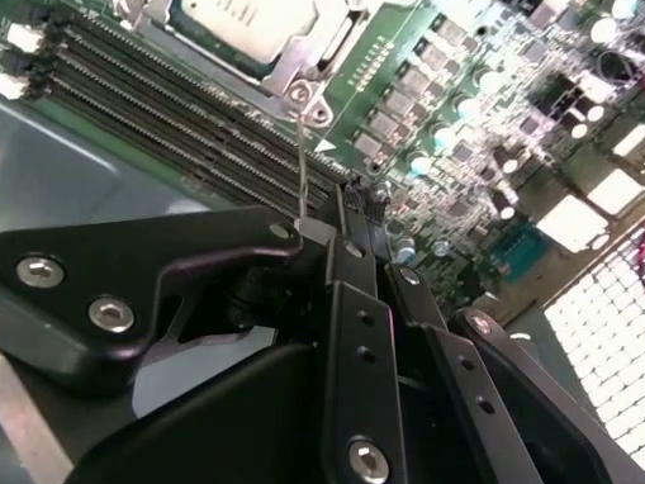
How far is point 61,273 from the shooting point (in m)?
0.074

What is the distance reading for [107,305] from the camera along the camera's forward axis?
7.3 centimetres

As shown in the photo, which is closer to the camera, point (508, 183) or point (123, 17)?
point (123, 17)

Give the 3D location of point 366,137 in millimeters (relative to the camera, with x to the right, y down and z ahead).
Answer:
(18, -42, 202)

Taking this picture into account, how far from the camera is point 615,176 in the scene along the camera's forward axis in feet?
0.612

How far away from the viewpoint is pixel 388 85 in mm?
197

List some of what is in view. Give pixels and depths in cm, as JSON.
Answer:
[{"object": "thin metal locking lever", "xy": [302, 171], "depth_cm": 21.1}, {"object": "silvery cpu cover", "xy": [288, 60], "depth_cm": 18.6}]

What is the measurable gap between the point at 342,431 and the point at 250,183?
164mm

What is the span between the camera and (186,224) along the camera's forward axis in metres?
0.099

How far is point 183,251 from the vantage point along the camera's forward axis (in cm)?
9.2

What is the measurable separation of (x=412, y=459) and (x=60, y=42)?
7.42 inches

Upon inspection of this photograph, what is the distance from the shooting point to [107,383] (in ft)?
0.227

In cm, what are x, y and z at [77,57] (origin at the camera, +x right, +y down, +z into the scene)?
(-9.4, -7.1, 19.0)

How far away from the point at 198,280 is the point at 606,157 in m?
0.169

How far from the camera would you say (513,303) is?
0.735 feet

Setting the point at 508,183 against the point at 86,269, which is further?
the point at 508,183

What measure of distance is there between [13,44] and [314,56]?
0.358ft

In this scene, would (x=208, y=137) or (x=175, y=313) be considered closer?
(x=175, y=313)
